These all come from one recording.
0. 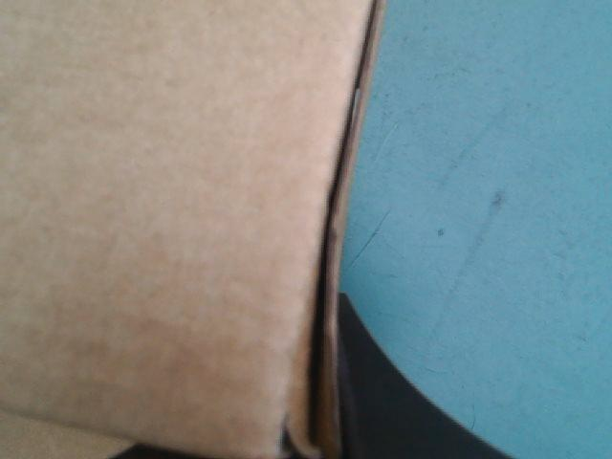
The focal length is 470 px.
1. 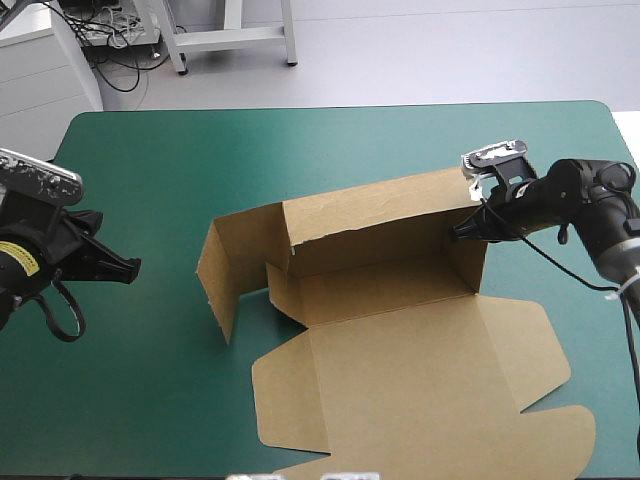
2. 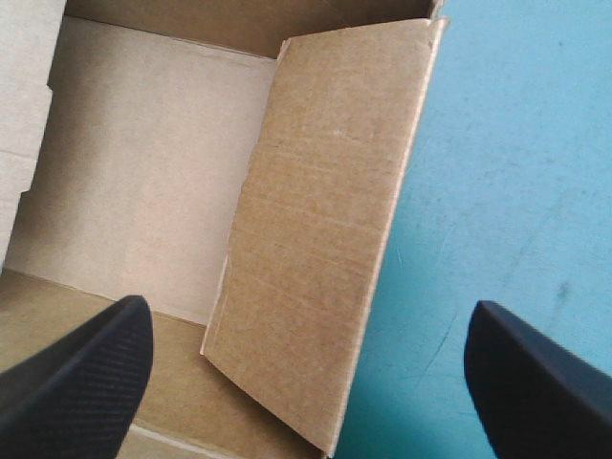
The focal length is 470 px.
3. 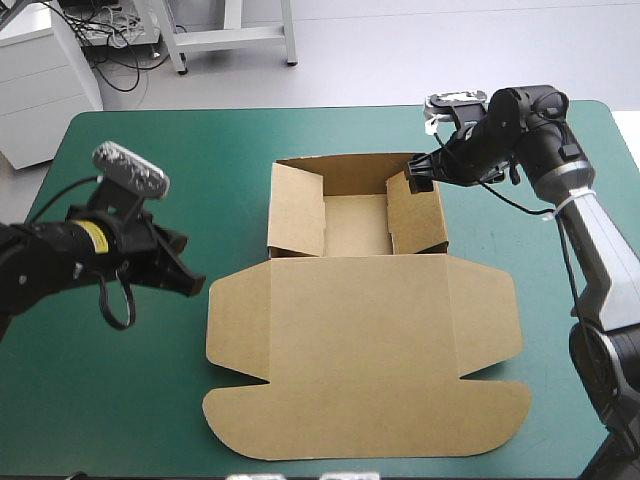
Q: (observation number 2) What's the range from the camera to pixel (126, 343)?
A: 4.1 in
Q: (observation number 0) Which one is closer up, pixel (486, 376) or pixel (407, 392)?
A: pixel (407, 392)
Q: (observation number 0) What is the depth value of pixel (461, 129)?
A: 10.9 in
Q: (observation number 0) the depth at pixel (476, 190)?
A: 10.7 in
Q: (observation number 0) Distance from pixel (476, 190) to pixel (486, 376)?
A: 4.0 in
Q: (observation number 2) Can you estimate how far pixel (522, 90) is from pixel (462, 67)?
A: 1.5 in
